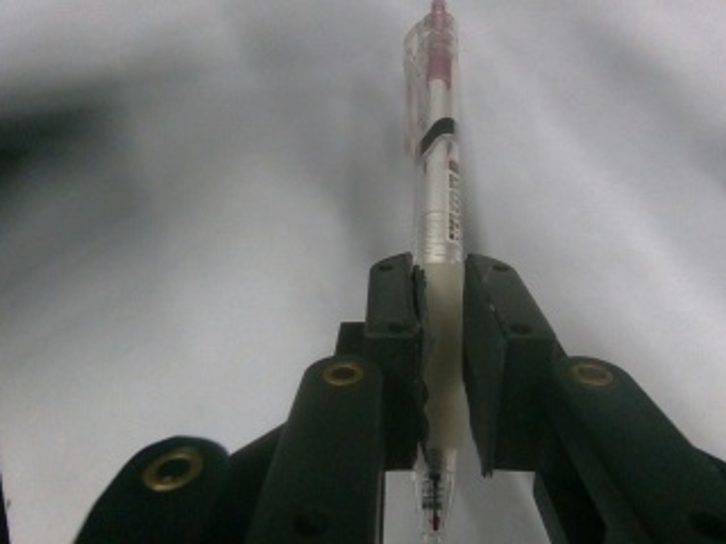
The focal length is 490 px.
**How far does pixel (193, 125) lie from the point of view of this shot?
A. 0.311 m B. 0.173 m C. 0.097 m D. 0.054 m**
B

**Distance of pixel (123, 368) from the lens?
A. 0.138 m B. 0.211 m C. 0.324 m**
A

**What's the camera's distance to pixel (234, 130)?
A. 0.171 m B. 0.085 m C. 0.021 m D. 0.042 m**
A

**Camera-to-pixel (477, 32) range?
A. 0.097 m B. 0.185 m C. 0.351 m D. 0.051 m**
B

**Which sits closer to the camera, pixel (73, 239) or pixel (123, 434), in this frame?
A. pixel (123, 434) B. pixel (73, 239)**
A

